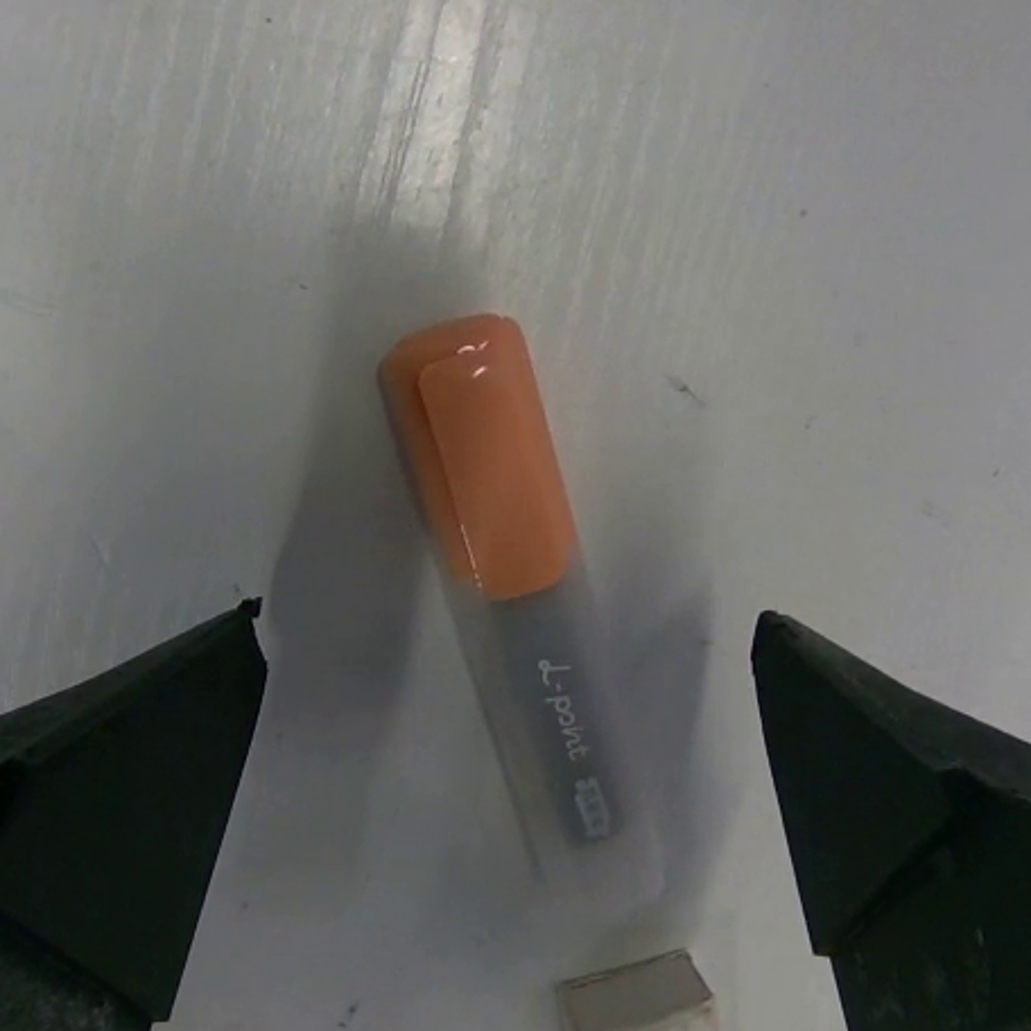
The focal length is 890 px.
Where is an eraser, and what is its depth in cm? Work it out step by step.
Position in the image: (638, 1007)
Edges: (559, 1008), (715, 1008)
Size in the image = 715 − 559 = 156 px
Actual size ≈ 3.2 cm
Depth = focal length × actual size ÷ size in the image = 890 × 3.2 ÷ 156 = 18.3 cm
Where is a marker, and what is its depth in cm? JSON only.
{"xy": [516, 604], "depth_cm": 15.0}
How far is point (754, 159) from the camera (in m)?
0.15
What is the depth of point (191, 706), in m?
0.12
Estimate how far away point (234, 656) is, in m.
0.14
